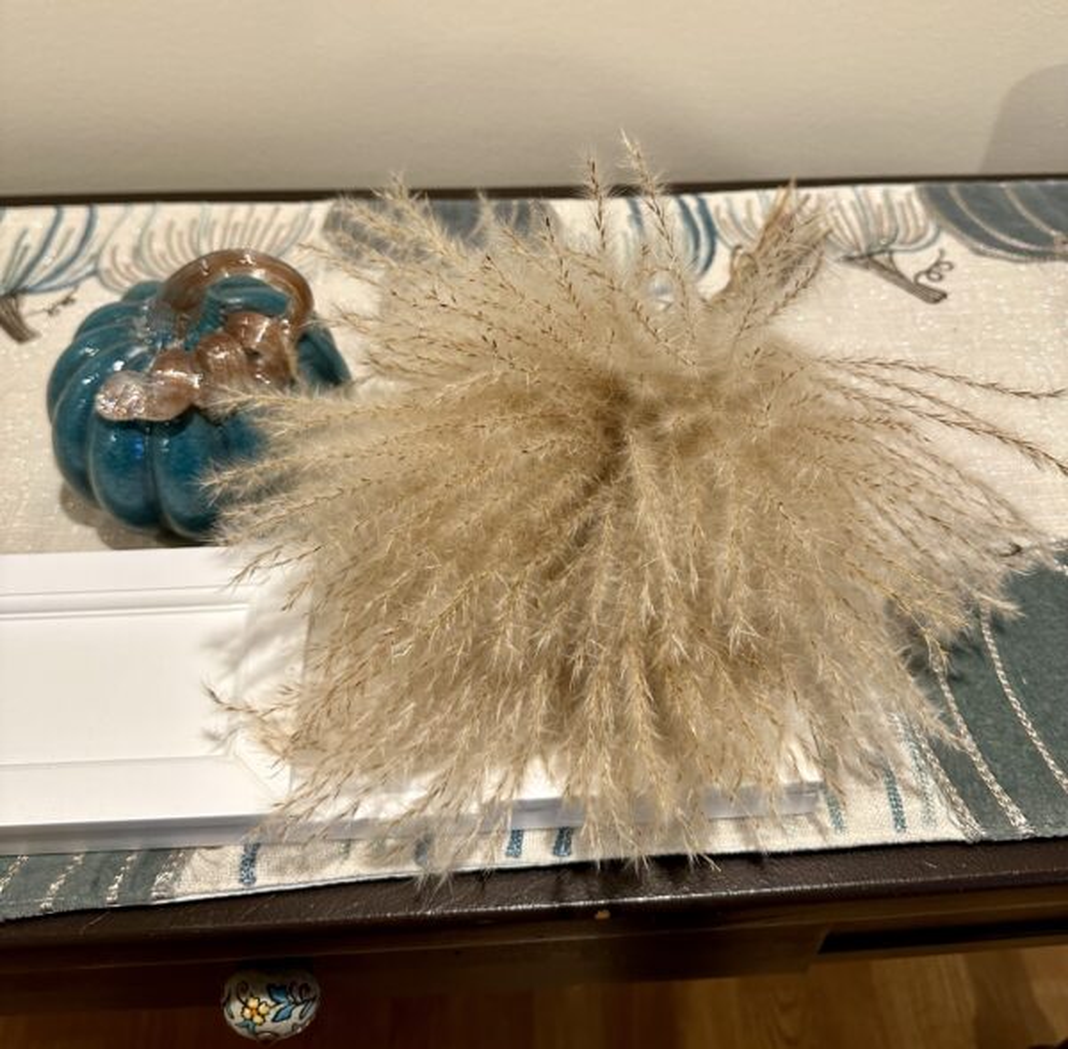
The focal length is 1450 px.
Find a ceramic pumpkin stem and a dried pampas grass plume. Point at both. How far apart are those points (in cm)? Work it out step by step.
Ceramic pumpkin stem: at (216, 349), depth ≈ 61.2 cm
Dried pampas grass plume: at (613, 526), depth ≈ 53.5 cm
Difference across the image ≈ 17.9 cm
Depth difference = 61.2 − 53.5 = 7.7 cm
Straight-line distance = √(difference across the image² + depth difference²) = √(17.9² + 7.7²) = 19.5 cm
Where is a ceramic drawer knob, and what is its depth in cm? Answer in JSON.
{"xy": [271, 1003], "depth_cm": 58.5}
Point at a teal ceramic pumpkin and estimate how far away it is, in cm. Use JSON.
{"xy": [182, 383], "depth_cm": 61.0}
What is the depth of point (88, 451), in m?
0.633
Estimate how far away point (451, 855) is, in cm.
56.4
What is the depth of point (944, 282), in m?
0.771
